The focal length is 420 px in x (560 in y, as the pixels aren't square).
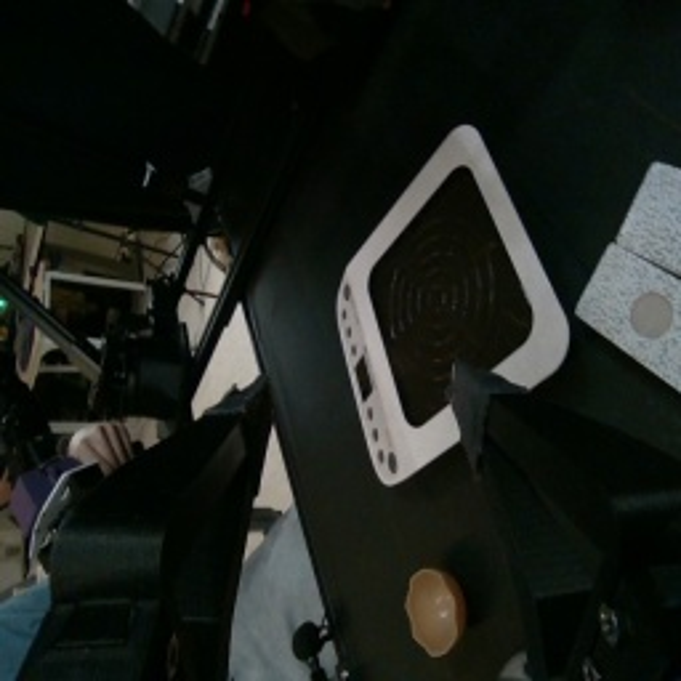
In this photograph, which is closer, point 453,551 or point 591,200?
point 591,200

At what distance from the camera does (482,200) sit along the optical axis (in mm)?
288

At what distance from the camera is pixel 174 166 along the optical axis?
68.2 cm

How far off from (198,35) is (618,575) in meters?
0.266

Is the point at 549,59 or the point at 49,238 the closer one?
the point at 549,59

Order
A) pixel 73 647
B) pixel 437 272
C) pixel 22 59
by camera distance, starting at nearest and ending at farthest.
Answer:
pixel 73 647, pixel 437 272, pixel 22 59

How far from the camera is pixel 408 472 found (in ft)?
1.040

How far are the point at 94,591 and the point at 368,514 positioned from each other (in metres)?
0.331

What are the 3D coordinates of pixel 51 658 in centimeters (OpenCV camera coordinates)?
(-4.6, 3.8, 6.5)

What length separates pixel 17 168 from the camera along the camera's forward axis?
1.926ft

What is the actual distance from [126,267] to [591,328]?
11.145 ft

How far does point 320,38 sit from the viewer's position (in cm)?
45.3

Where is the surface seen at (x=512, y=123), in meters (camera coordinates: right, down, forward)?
(0.124, -0.119, 0.305)

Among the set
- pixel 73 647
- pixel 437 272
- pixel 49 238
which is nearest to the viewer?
pixel 73 647

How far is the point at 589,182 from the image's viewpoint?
0.861 feet

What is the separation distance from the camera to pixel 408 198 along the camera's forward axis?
0.340 meters

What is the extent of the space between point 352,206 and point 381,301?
0.114 metres

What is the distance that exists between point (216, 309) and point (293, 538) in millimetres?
306

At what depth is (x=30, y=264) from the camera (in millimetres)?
2738

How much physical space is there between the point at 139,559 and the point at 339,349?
14.27 inches

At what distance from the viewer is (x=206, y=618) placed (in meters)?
0.100

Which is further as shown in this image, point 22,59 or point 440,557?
point 22,59

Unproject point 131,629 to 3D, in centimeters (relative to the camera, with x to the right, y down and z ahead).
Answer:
(-3.5, 3.6, 6.8)
